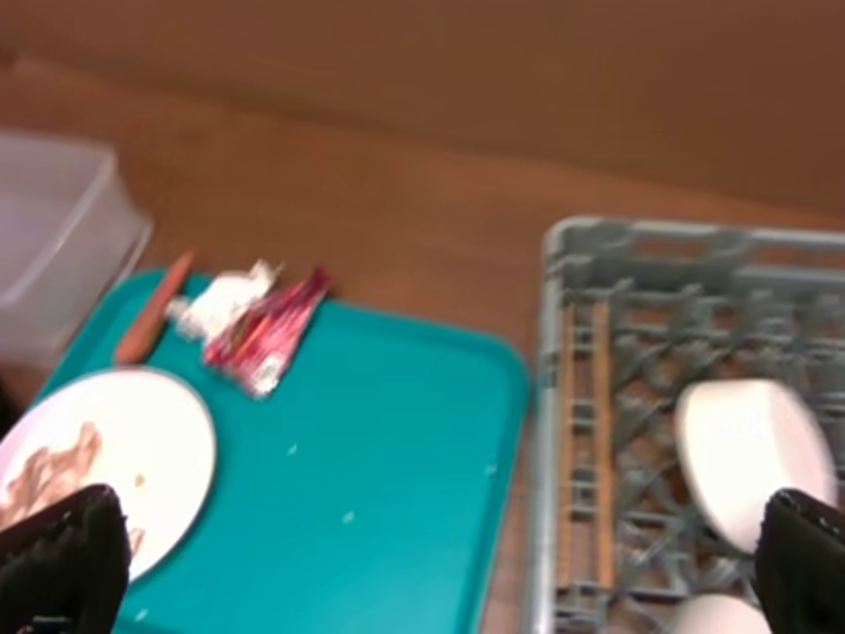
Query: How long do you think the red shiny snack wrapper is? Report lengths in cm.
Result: ~12.3 centimetres
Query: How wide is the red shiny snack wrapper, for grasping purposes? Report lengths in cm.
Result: ~5.5 centimetres
